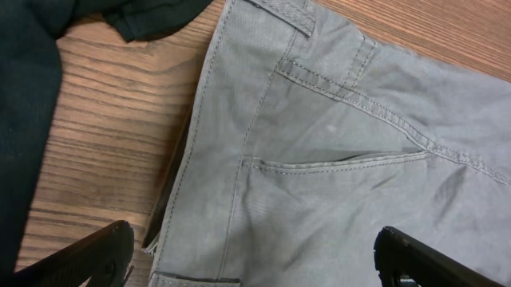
(1) How far forward along the gripper's pointing direction does the grey garment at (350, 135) sit relative to the gripper's fingertips in cm? Digits only.
Solution: 13.5
(2) Is the gripper more to the left than the grey garment is?
Solution: yes
